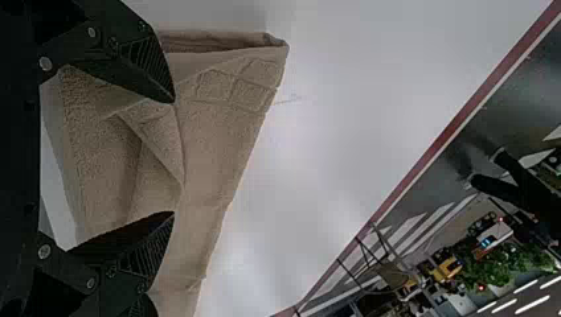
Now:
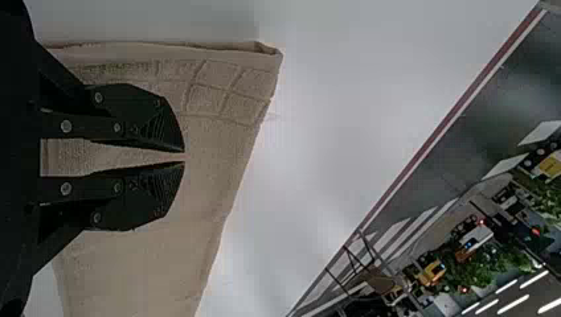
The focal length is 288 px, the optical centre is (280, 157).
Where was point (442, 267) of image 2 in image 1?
[458, 264]
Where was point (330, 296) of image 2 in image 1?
[342, 289]
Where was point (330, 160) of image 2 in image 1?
[347, 143]
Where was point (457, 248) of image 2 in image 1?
[474, 246]
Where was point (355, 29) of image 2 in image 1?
[376, 10]
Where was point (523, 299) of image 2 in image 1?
[543, 299]
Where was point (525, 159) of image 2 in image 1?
[550, 155]
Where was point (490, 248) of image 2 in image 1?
[509, 247]
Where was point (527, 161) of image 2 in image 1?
[552, 158]
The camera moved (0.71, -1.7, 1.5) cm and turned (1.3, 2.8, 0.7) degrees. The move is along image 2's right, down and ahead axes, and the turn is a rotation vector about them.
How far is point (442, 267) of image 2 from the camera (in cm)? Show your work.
Match in image 1: (458, 264)
Lens distortion: small
Without the rotation = (458, 264) rotated by (-1.3, -2.8, -0.7) degrees = (442, 266)
Shift in y = 266 - 267 = -1 px, too small to triangulate
Depth by eye ≈ 887.1 cm
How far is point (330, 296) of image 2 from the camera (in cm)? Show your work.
Match in image 1: (342, 289)
Lens distortion: small
Without the rotation = (342, 289) rotated by (-1.3, -2.8, -0.7) degrees = (330, 295)
Shift in y = 295 - 296 = -1 px, too small to triangulate
Depth by eye ≈ 614.2 cm
